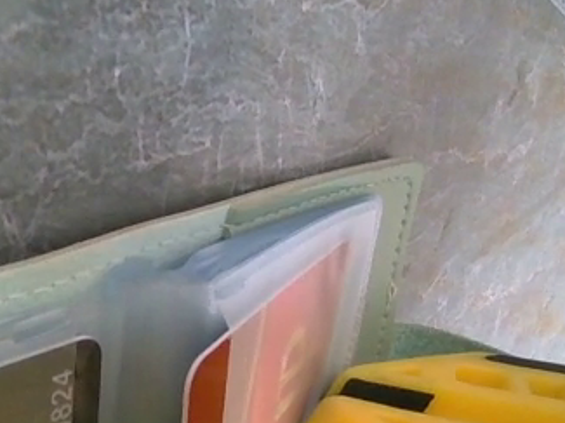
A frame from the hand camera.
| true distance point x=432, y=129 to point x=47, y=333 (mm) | 101 |
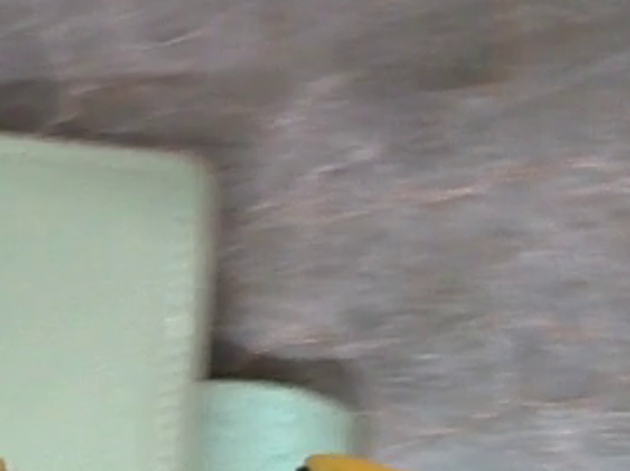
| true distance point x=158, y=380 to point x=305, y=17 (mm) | 71 |
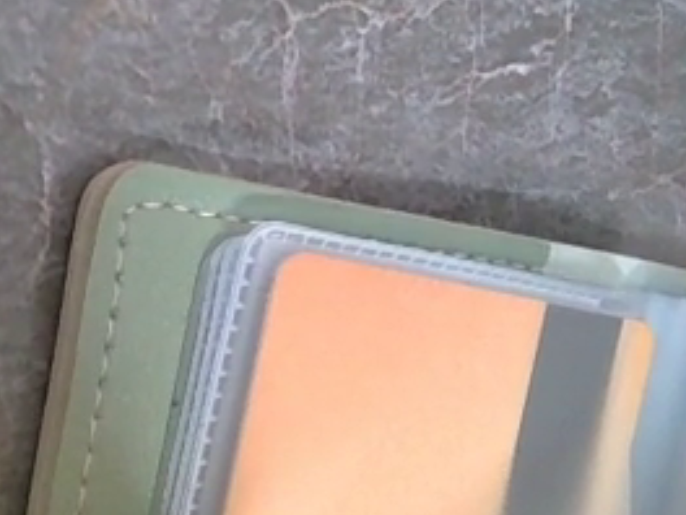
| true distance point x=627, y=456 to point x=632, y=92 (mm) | 48 |
